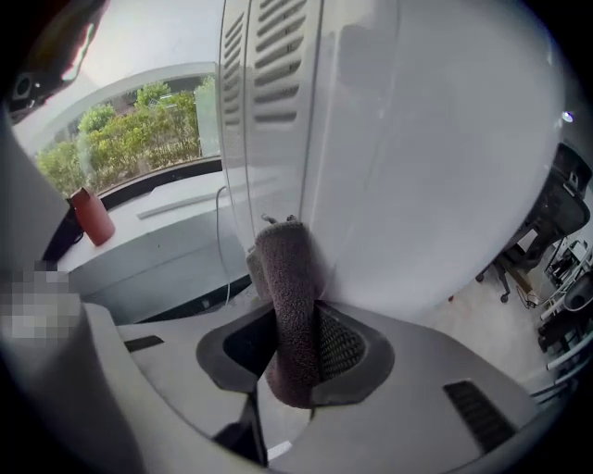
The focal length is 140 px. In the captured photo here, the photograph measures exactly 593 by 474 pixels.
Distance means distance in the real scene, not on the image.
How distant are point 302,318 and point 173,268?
387 millimetres

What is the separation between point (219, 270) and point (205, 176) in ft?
1.065

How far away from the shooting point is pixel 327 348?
79mm

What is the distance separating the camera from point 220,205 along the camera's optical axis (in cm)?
29.9

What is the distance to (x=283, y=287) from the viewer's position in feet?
0.289

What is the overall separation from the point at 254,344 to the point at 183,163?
0.648m

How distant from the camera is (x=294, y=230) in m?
0.095

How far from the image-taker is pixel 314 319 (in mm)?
90

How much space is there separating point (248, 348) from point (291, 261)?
0.197ft

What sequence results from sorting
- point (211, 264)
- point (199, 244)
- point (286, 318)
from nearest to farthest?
1. point (286, 318)
2. point (199, 244)
3. point (211, 264)

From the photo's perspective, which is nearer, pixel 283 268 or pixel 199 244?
pixel 283 268

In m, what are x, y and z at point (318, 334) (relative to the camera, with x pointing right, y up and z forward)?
(0.015, -0.074, 0.090)

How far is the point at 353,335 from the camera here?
61mm

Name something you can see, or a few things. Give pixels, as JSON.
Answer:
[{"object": "thin cable", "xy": [218, 231]}, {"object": "vented panel", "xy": [269, 66]}]

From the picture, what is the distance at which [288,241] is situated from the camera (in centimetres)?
9.4

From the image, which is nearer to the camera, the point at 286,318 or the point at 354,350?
the point at 354,350

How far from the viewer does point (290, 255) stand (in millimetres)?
92

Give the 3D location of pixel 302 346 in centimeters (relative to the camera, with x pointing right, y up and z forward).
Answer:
(0.4, -7.8, 8.3)
